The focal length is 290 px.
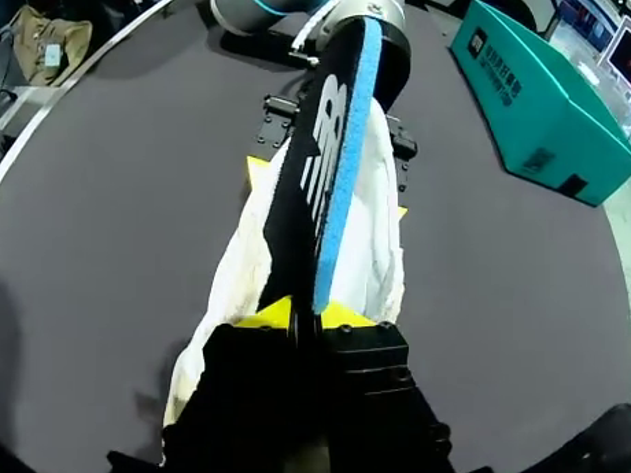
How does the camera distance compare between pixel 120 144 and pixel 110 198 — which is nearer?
pixel 110 198

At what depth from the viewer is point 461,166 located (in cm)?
31.4

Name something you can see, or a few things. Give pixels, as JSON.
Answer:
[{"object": "blue-edged insole", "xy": [325, 156]}]

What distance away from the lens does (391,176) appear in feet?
0.529

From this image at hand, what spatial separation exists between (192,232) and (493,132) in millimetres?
421

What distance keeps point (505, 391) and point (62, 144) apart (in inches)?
20.43

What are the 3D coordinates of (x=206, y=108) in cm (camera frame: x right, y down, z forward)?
(-11.8, -13.5, 27.6)

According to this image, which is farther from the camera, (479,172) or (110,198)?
(479,172)

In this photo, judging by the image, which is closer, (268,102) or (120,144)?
(268,102)

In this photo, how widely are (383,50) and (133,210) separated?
23.4 cm

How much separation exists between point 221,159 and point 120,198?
0.102 m

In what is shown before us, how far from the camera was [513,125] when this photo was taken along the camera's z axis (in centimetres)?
31.3

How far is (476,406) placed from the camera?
0.193m

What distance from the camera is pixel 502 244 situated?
0.273 m

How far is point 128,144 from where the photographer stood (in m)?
0.238

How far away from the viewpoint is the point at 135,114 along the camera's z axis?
0.841 feet

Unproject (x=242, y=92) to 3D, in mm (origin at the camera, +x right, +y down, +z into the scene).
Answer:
(-85, -163, 297)

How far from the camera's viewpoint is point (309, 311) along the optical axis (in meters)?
0.103
